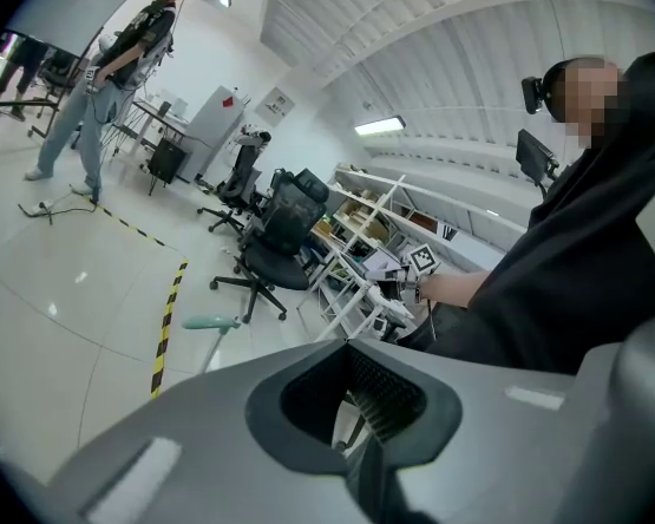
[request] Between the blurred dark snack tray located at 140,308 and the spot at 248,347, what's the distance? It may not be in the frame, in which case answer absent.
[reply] absent
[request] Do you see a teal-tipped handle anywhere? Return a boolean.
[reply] true
